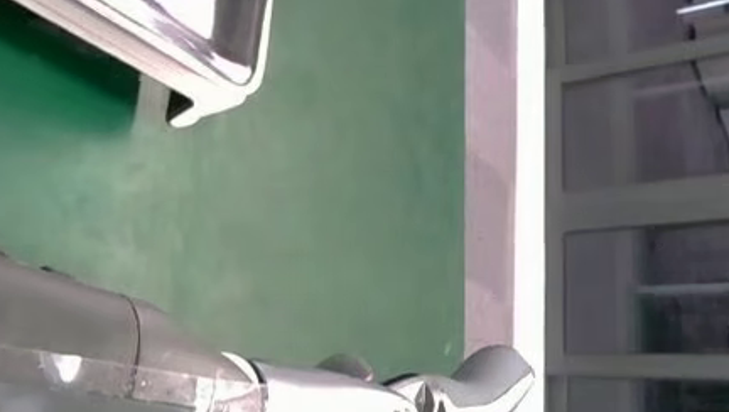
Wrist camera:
<question>between the spot at (304, 124) and the spot at (547, 357) which is further from camera
Answer in JSON.</question>
<answer>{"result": "spot at (547, 357)"}</answer>
<question>Distance of the spot at (232, 338) from the lens? Use m. Answer in JSON.</question>
<answer>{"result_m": 0.42}</answer>
<question>How far off is the spot at (520, 276) from whoever took this picture? Use m. Answer in JSON.</question>
<answer>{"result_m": 2.47}</answer>
